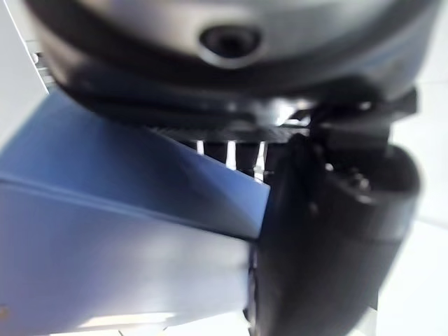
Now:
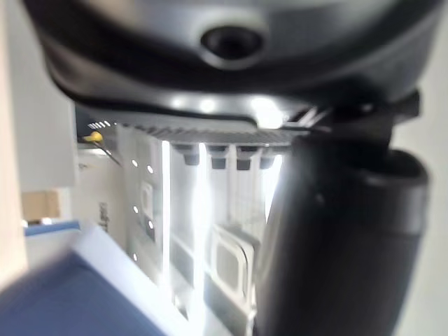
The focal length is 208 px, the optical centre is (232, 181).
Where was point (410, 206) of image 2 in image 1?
moved
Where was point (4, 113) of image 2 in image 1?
out of view
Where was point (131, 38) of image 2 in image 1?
on the gripper
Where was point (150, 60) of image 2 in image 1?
on the gripper
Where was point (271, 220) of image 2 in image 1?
moved
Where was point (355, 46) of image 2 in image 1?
on the gripper
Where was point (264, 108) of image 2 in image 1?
moved
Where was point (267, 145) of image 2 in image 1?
moved
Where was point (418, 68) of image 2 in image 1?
on the gripper
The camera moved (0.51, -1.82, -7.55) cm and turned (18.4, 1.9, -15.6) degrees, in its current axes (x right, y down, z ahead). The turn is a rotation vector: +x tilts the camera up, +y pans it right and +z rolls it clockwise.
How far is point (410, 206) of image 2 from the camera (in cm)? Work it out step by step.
Same point in image 1: it moved, so can't triangulate
Estimated depth ≈ 4.2 cm
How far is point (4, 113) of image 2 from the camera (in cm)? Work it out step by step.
Same point in image 1: out of view, so can't triangulate
Estimated depth ≈ 39.5 cm
